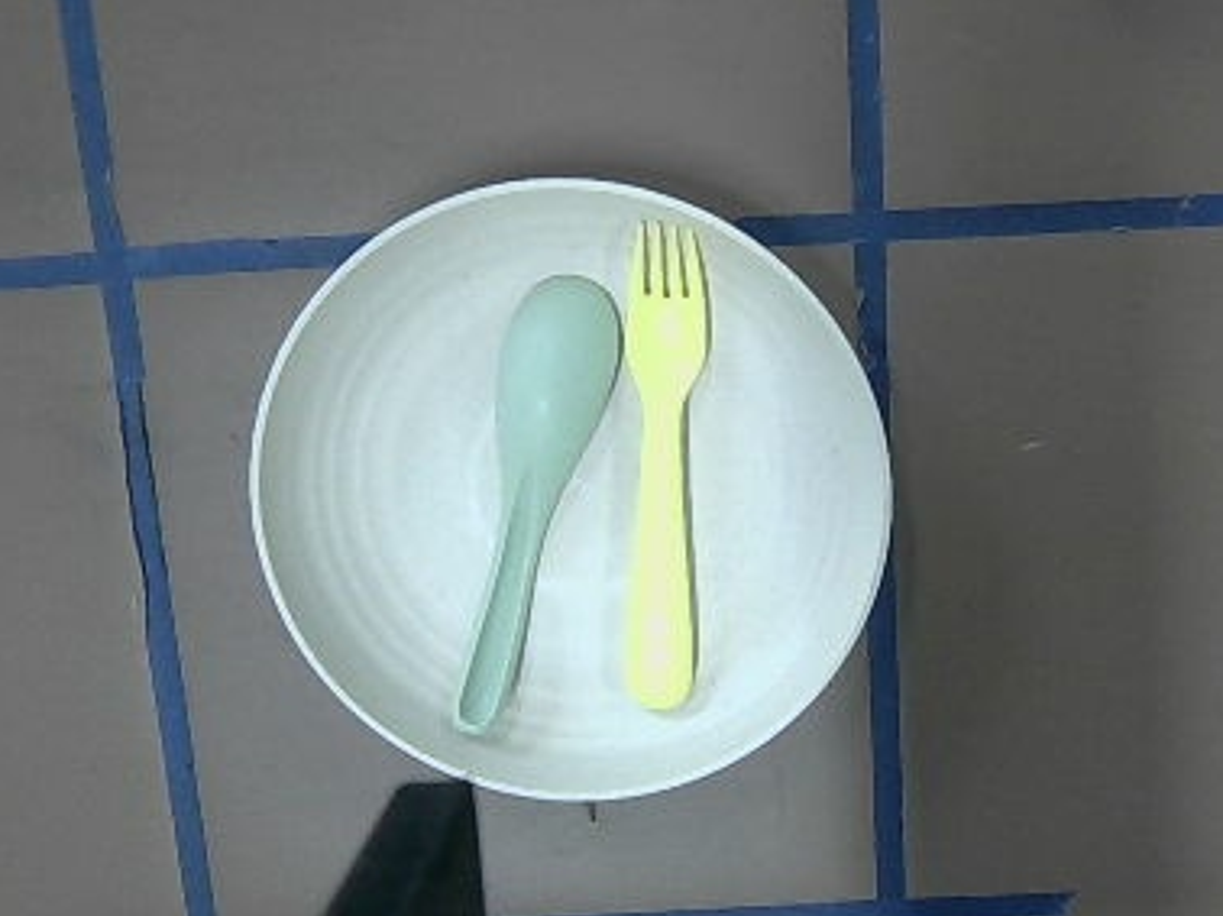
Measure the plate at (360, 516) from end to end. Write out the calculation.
Physical size ≈ 20.0 cm
Endpoints: (343, 264), (796, 717)
Apparent size = √((796 - 343)² + (717 - 264)²) = 641 px
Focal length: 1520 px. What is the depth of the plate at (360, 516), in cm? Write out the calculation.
Depth = focal length · physical size / apparent size = 1520 · 20.0 / 641 = 47.4 cm
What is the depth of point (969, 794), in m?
0.521
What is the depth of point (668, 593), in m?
0.490
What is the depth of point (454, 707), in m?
0.496
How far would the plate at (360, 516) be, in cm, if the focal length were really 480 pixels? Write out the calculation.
Depth = focal length · physical size / apparent size = 480 · 20.0 / 641 = 15.0 cm
